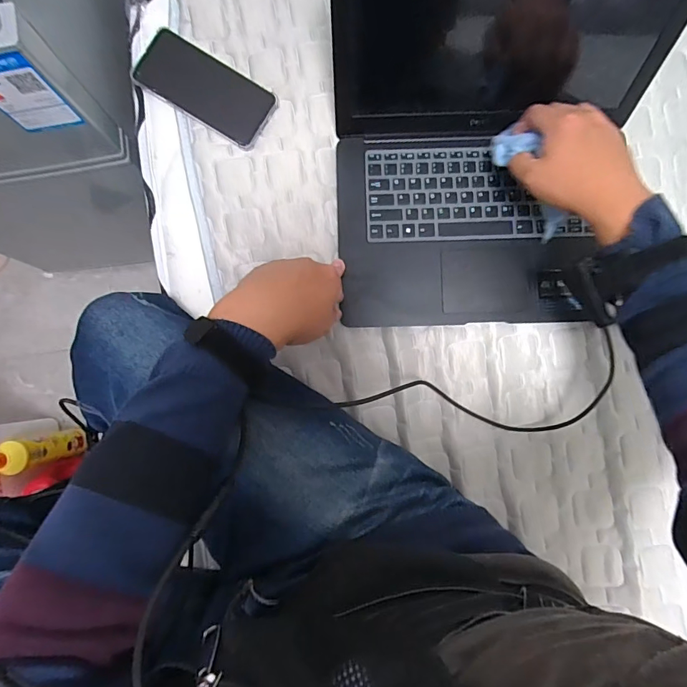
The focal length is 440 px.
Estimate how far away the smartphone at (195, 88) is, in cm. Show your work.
Opposite edges: (145, 52), (264, 126)
Real size across the view ≈ 16.9 cm
Apparent size = √((264 − 145)² + (126 − 52)²) = 140 px
Depth = focal length × real size ÷ apparent size = 440 × 16.9 ÷ 140 = 53.1 cm
